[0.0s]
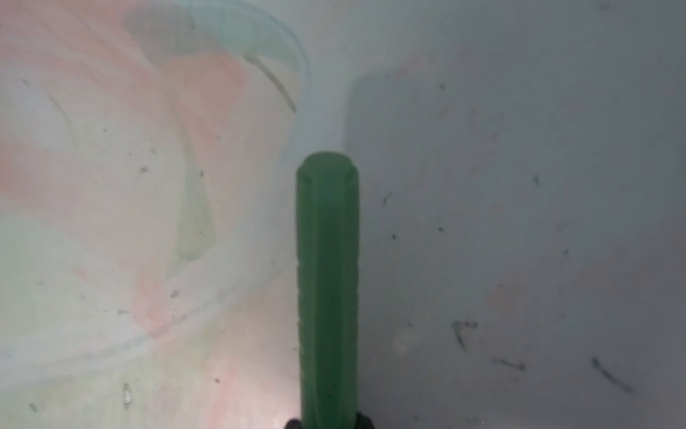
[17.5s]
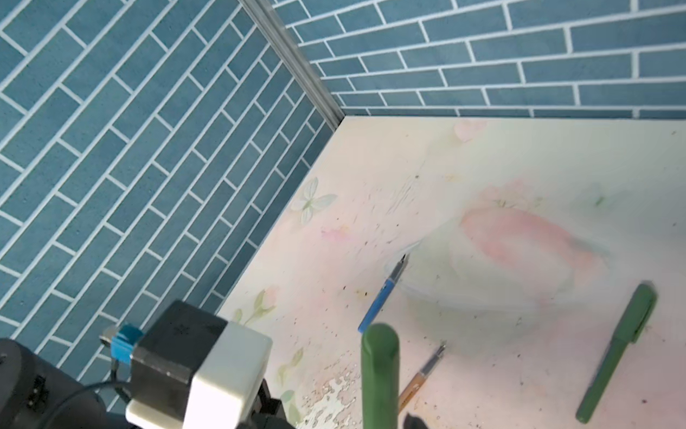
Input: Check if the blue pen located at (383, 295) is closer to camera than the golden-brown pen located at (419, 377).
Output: no
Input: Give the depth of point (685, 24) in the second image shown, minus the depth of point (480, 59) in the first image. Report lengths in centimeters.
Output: 30.1 centimeters
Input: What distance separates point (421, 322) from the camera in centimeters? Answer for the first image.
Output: 8.9 centimeters
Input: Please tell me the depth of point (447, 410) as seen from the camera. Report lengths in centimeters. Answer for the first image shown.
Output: 9.1 centimeters
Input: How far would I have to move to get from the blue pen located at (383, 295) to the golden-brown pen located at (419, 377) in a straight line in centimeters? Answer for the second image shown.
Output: 12.0 centimeters
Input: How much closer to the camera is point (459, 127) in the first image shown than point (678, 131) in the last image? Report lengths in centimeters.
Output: 36.0 centimeters
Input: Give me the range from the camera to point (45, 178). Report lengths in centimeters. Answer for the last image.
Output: 53.2 centimeters
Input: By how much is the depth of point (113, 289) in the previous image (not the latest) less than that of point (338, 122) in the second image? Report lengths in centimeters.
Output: 76.3 centimeters
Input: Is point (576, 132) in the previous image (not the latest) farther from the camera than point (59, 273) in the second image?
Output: no
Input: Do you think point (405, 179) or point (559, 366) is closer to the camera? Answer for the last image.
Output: point (559, 366)
